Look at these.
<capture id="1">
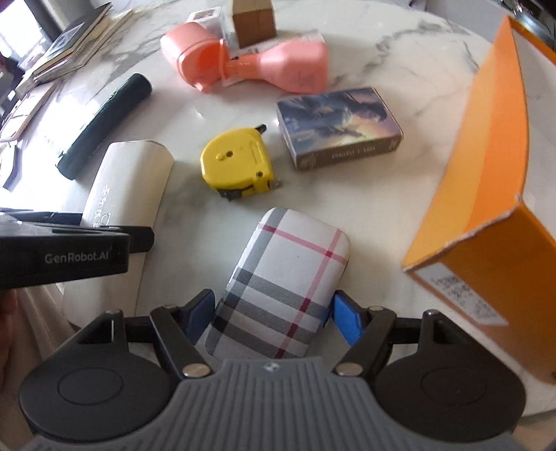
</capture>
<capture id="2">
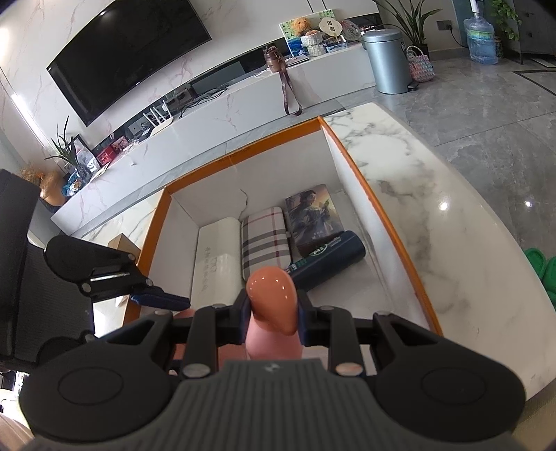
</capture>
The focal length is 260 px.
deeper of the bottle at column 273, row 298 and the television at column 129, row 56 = The television.
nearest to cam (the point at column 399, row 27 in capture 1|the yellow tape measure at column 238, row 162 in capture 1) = The yellow tape measure at column 238, row 162 in capture 1.
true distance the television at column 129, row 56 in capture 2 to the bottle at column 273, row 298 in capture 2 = 76.9 in.
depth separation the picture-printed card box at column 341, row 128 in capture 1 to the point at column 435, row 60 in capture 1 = 2.1 in.
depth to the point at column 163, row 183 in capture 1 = 7.1 in.
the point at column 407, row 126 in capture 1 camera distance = 7.5 in.
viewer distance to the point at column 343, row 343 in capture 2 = 2.7 in.
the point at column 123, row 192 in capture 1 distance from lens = 6.3 in.
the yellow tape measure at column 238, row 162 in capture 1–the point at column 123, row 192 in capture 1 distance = 3.3 in.
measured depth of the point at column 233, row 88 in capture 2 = 60.4 in.
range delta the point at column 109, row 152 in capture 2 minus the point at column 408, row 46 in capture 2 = 22.1 in.
